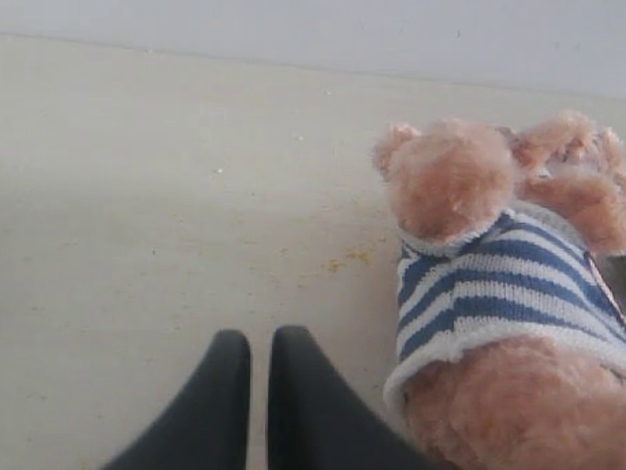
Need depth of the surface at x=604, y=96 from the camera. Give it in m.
It's about 0.724 m away.
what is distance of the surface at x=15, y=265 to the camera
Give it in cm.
The surface at x=15, y=265 sits about 39.7 cm away.
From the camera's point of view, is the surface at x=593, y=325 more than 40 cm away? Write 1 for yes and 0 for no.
0
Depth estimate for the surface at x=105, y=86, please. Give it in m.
It's 0.618 m away.
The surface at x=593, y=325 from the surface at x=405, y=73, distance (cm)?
That's roughly 48.0 cm.
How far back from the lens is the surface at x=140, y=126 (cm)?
Roughly 56.3 cm.
